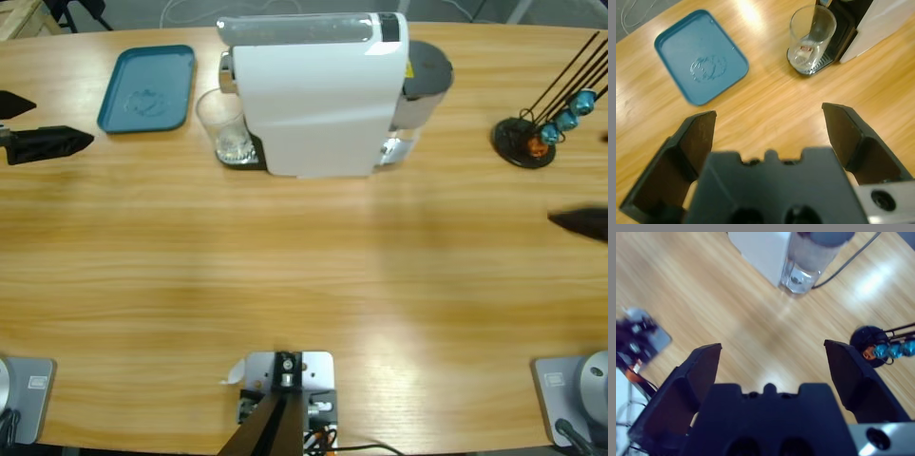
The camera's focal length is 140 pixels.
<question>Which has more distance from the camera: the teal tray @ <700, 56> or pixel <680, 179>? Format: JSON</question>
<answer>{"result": "teal tray @ <700, 56>"}</answer>
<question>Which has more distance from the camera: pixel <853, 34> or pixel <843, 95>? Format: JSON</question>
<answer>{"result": "pixel <843, 95>"}</answer>
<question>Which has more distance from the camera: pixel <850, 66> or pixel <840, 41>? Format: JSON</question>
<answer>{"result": "pixel <850, 66>"}</answer>
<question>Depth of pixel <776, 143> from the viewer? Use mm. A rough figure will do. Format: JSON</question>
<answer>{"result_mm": 295}</answer>
